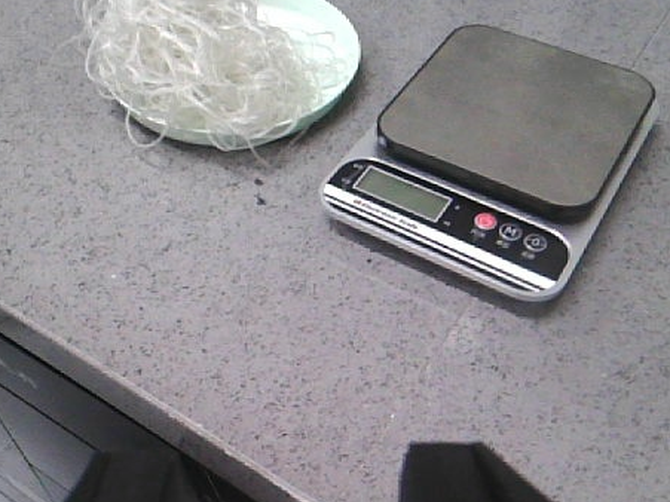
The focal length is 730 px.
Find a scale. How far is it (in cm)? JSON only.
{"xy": [490, 170], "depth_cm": 41.9}
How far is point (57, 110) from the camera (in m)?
0.52
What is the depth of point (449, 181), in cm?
43.1
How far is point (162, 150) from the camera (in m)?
0.49
